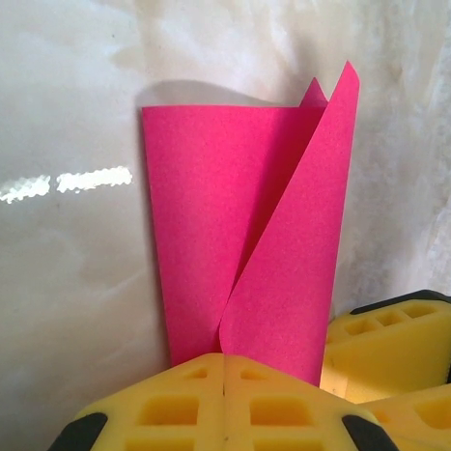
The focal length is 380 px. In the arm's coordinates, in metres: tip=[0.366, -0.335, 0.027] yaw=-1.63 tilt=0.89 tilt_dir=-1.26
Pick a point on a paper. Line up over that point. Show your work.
Paper: at (238, 241)
Spot straight below the gripper: (198, 361)
Gap right in the image ~ 0.006 m
Gap up in the image ~ 0.032 m
Image right, in the arm's axes = (cos(yaw), sin(yaw)) = (cos(-1.63), sin(-1.63)) = (-0.059, -0.998)
Image up, in the arm's axes = (-sin(yaw), cos(yaw)) = (0.998, -0.059)
Move = gap right * image right + gap up * image up = 0.006 * (-0.059, -0.998) + 0.032 * (0.998, -0.059) = (0.032, -0.008) m
Goal = tip + move = (0.366, -0.335) + (0.032, -0.008) = (0.398, -0.343) m
Length of the move = sqrt(0.032**2 + (-0.008)**2) = 0.033 m
Lined up before moving (within 0.02 m)? 0.033 >= 0.02, so no
